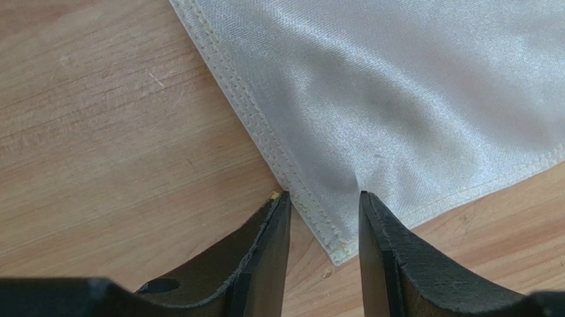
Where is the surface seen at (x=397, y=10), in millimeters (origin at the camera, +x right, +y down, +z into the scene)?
(36, -46, 133)

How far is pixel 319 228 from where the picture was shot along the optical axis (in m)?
0.16

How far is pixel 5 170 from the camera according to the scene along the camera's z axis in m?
0.14

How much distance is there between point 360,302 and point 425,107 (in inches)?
3.25

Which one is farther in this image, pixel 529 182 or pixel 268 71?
pixel 529 182

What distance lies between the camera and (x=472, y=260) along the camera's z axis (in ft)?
0.57

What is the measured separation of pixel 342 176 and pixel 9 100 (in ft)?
0.34

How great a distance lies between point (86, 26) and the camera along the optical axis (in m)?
0.13

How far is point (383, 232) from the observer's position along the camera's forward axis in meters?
0.10

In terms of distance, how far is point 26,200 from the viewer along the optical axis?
0.14 metres

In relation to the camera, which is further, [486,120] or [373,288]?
[486,120]

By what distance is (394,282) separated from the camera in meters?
0.08

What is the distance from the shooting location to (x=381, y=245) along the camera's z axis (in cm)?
9.3

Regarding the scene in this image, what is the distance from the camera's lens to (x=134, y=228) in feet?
0.50

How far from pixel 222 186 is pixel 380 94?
6.1cm

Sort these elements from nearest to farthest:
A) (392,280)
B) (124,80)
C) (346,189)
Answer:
(392,280) < (124,80) < (346,189)

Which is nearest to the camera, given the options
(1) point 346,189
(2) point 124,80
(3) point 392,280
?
(3) point 392,280

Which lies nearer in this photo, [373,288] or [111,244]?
[373,288]

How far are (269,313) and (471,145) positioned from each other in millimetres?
100

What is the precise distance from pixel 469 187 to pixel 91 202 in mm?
132

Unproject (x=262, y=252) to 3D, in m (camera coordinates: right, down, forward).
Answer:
(-0.004, 0.019, 0.092)

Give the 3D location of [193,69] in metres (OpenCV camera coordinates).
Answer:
(-0.026, -0.027, 0.135)

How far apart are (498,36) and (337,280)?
0.348 feet
